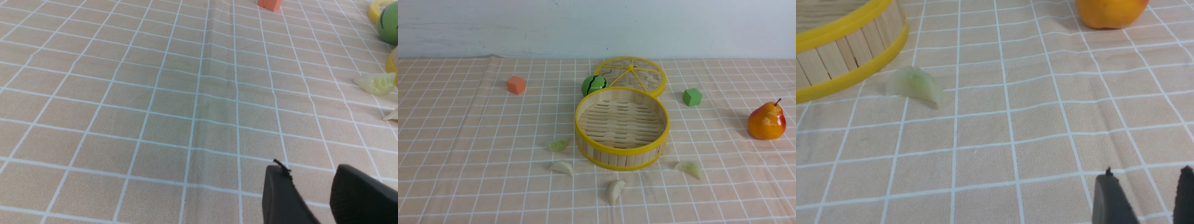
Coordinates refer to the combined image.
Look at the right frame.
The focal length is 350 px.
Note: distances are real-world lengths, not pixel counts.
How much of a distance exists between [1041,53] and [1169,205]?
0.20m

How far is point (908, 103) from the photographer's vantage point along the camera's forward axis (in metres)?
0.34

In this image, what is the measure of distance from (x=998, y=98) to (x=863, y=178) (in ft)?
0.45

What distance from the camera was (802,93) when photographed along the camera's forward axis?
1.158 feet

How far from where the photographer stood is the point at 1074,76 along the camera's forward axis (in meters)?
0.35

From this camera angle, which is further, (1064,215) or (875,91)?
(875,91)

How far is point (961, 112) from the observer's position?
1.067ft

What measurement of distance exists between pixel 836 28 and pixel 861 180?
0.15m

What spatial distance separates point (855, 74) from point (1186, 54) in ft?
1.11

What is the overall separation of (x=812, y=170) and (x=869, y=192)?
0.191 feet

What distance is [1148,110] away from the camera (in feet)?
1.00

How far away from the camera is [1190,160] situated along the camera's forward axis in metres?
0.26

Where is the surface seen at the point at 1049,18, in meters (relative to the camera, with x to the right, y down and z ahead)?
(0.066, -0.115, 0.435)

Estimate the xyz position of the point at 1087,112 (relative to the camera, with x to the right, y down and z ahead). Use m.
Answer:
(0.081, 0.001, 0.309)

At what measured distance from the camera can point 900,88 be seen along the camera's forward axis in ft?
1.13

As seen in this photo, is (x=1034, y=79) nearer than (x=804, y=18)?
Yes

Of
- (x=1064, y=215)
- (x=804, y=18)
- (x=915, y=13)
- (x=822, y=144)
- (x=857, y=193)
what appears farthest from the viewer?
(x=915, y=13)

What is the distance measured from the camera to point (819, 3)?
17.88 inches

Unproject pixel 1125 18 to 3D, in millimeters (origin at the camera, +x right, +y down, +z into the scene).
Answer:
(142, -101, 381)

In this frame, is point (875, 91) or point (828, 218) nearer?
point (828, 218)

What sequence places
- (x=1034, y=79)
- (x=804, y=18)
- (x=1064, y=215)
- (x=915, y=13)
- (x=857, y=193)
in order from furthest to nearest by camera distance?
1. (x=915, y=13)
2. (x=804, y=18)
3. (x=1034, y=79)
4. (x=857, y=193)
5. (x=1064, y=215)

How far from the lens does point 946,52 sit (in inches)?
15.77
